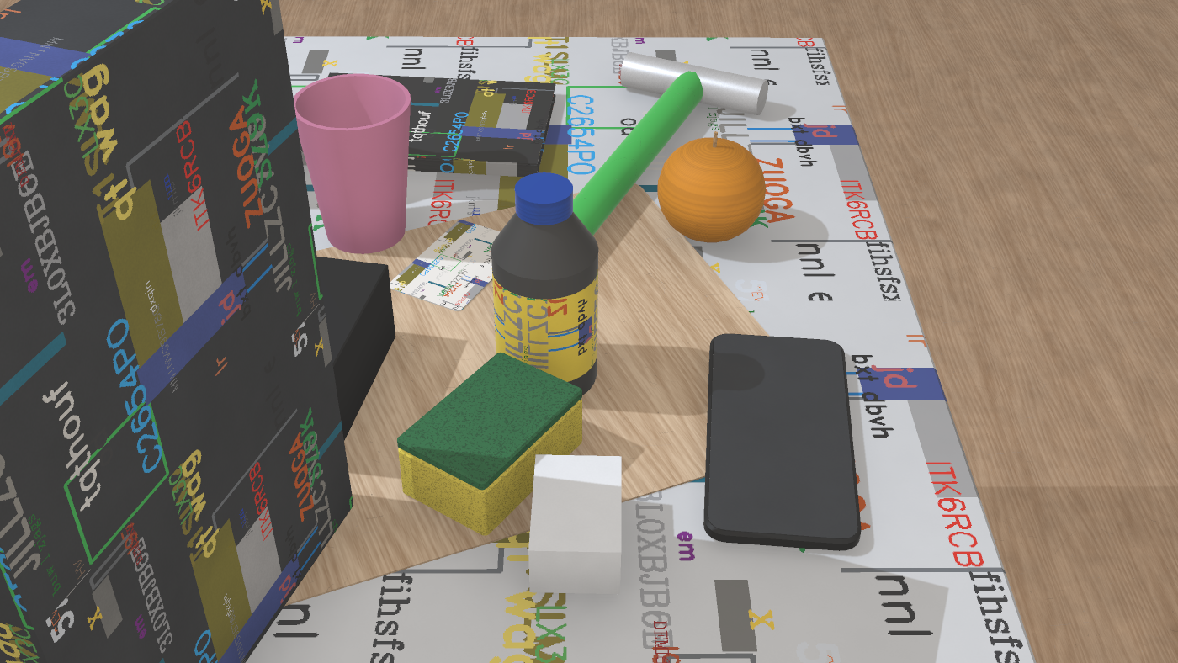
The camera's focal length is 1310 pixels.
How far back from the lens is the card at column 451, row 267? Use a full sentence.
The card at column 451, row 267 appears at a camera distance of 82.5 centimetres.
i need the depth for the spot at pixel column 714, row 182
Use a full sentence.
As far as I can tell, the spot at pixel column 714, row 182 is 80.7 centimetres from the camera.
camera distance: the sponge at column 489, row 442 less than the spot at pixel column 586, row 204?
yes
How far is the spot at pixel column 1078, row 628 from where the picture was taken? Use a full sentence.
From the lens, the spot at pixel column 1078, row 628 is about 146.1 centimetres away.
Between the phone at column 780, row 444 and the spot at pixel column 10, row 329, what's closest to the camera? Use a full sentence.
Out of the phone at column 780, row 444 and the spot at pixel column 10, row 329, closest to the camera is the spot at pixel column 10, row 329.
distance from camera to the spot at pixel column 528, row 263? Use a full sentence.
In this image, the depth of the spot at pixel column 528, row 263 is roughly 67.1 centimetres.
